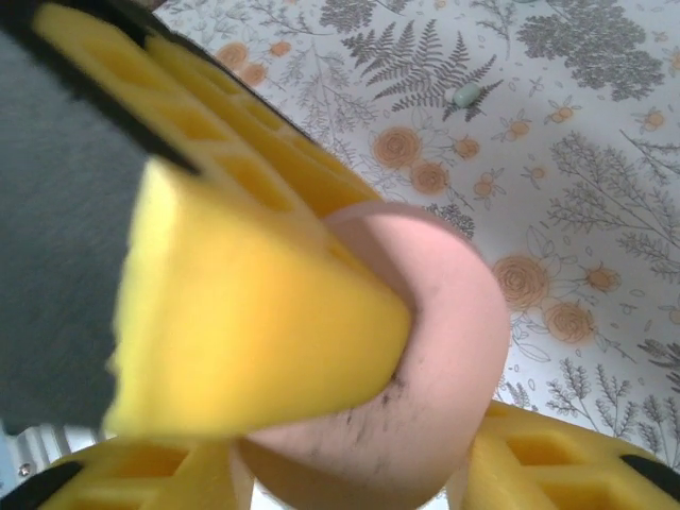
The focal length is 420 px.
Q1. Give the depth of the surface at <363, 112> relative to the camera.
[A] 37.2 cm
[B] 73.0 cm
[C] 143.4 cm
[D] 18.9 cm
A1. A

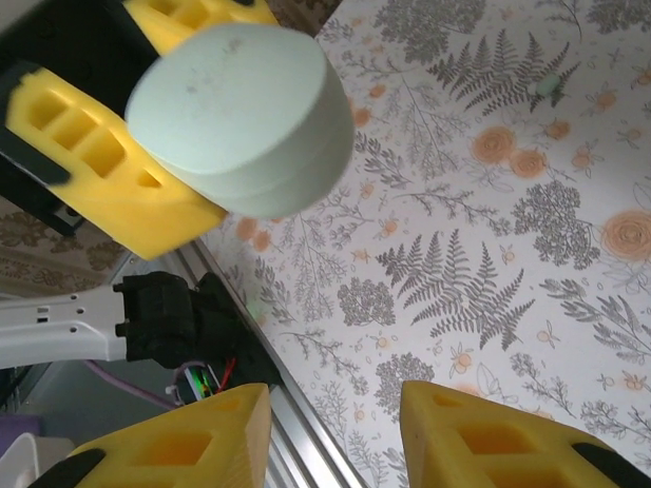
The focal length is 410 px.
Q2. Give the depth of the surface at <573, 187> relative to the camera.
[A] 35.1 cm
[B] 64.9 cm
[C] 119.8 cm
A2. A

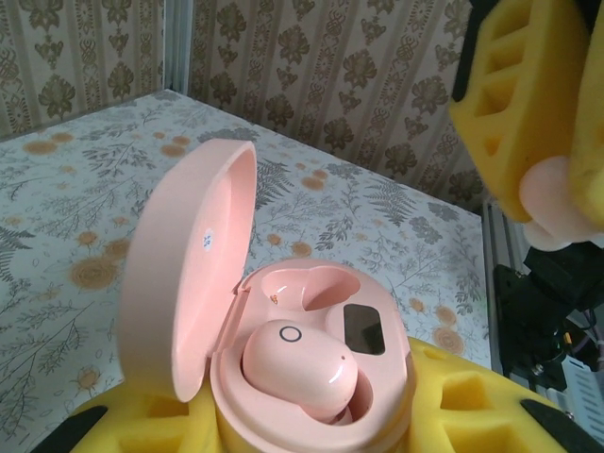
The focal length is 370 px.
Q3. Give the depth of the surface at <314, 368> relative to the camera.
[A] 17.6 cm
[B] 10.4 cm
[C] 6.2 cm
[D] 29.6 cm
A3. C

